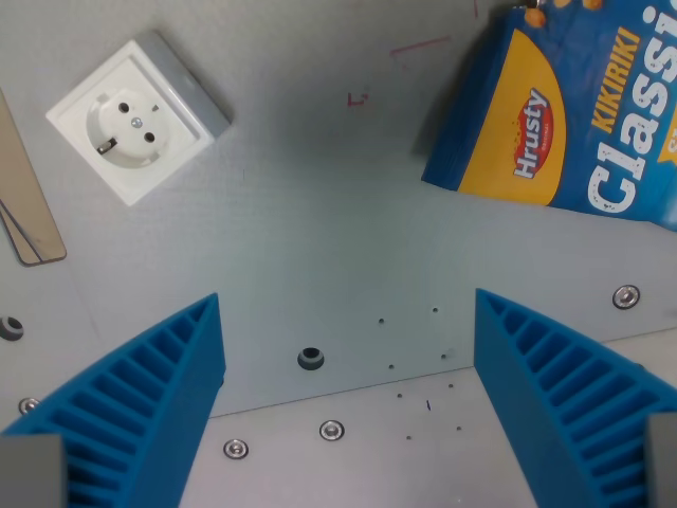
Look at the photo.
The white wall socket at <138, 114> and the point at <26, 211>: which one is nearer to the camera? the white wall socket
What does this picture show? It shows a grey work surface seen from above between two blue gripper fingers, with a white power socket, a blue and yellow snack bag and a tan flat piece on it.
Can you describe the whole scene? Two blue ribbed gripper fingers reach in from the lower corners over a scuffed grey surface with bolts, small holes and red marks. A white power socket lies at the upper left beside a tan flat piece at the left edge. A blue and yellow snack bag lies at the upper right, partly out of view.
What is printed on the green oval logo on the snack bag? The oval logo is red, not green, and it reads "Hrusty".
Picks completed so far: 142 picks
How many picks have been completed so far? 142 picks have been completed so far.
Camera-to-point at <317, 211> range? 39.6 centimetres
